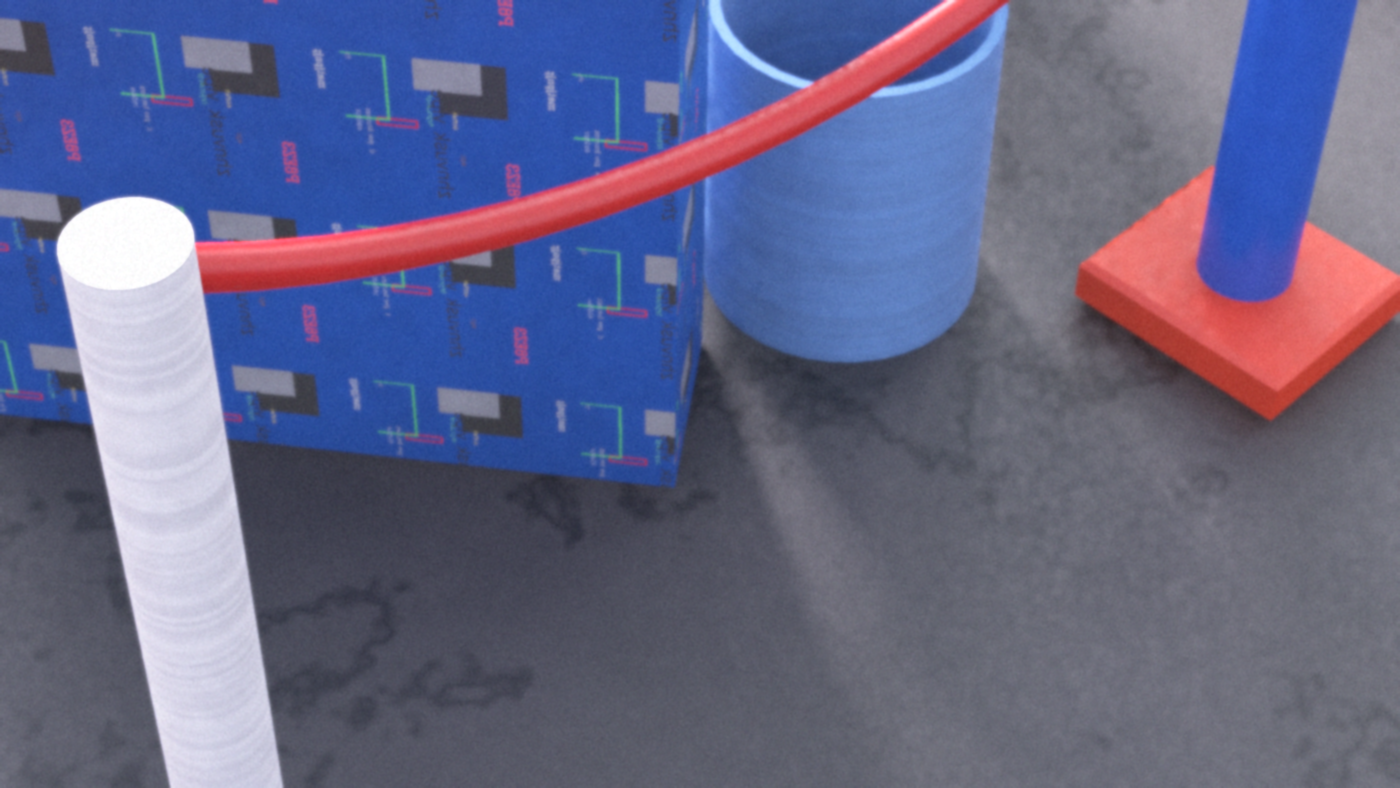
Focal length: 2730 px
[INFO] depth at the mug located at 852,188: 0.69 m
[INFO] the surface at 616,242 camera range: 0.64 m
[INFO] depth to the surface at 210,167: 0.64 m
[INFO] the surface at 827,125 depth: 0.68 m
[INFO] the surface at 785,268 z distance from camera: 0.72 m
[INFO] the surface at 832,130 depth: 0.68 m
